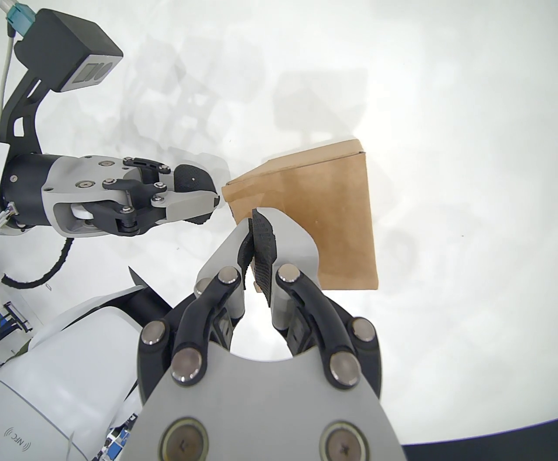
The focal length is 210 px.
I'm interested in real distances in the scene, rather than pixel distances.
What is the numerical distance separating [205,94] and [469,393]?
1.492 ft

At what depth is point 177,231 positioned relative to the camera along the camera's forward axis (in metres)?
0.278

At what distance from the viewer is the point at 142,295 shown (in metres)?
0.705

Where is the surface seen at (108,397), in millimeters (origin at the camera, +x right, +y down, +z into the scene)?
(-268, 292, 310)

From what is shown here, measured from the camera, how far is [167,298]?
0.354 meters

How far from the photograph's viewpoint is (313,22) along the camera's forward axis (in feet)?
0.466

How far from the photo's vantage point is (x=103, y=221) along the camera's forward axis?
0.145 m

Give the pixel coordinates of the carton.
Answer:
[331,211]

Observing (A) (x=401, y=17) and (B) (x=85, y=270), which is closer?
(A) (x=401, y=17)

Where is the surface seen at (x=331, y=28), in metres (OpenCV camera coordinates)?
(0.043, -0.137, 0.140)

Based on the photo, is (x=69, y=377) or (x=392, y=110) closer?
(x=392, y=110)

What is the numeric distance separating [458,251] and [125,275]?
1.716 metres

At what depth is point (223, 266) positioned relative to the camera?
9.3 centimetres

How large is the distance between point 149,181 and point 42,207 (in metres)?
0.075

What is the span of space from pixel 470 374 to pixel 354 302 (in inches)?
6.49

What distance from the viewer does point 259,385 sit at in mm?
52

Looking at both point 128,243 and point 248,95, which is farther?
point 128,243

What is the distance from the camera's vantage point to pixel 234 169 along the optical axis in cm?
21.1
